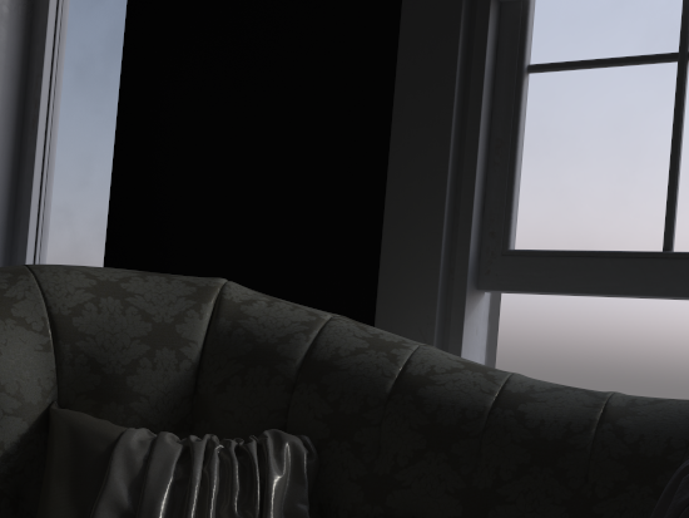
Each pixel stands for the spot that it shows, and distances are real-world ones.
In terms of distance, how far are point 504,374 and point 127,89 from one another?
192cm

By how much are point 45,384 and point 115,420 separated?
0.15 metres

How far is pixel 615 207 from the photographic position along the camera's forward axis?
2595 millimetres

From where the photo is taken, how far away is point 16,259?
4.27 metres

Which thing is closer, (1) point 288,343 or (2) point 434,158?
(1) point 288,343

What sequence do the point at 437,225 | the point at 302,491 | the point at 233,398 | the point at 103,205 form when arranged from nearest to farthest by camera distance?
1. the point at 302,491
2. the point at 233,398
3. the point at 437,225
4. the point at 103,205

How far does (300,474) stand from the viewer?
2.03m

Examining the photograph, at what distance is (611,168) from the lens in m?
2.61

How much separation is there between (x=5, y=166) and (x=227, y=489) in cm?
266

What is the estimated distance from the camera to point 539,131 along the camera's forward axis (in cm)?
273

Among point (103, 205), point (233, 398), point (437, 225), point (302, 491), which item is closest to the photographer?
point (302, 491)

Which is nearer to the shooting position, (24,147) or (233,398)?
(233,398)

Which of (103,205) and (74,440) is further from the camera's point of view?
(103,205)

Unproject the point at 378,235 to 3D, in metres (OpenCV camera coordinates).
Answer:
(0.09, -0.06, 3.00)

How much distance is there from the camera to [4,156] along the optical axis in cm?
428

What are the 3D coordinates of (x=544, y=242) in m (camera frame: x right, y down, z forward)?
(0.48, -0.04, 2.69)

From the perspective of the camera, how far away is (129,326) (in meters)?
2.24

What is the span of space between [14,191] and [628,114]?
2.57m

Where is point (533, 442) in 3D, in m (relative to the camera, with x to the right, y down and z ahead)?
(0.34, 0.33, 1.96)

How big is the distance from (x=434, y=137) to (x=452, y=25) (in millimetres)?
276

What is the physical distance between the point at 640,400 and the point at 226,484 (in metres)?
0.77

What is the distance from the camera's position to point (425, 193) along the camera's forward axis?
2.77 meters

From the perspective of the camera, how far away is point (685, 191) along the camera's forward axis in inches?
98.7
